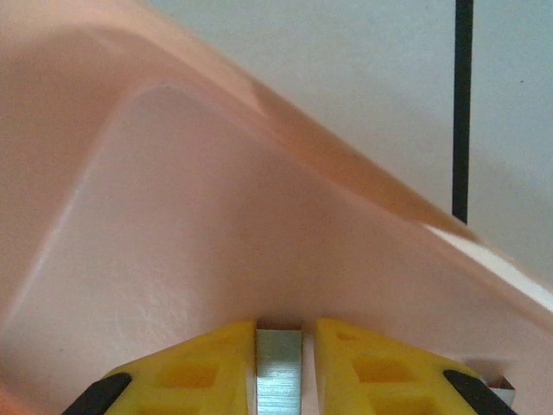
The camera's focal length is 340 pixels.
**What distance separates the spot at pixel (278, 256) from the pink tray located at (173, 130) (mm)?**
42 millimeters

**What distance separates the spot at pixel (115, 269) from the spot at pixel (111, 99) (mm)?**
46 millimeters

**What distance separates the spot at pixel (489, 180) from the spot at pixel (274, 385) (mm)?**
77 millimeters

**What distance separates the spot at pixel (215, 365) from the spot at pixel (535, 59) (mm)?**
98 millimeters

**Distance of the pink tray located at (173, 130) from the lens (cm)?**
8.7 centimeters

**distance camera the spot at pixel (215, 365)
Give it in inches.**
2.7 inches

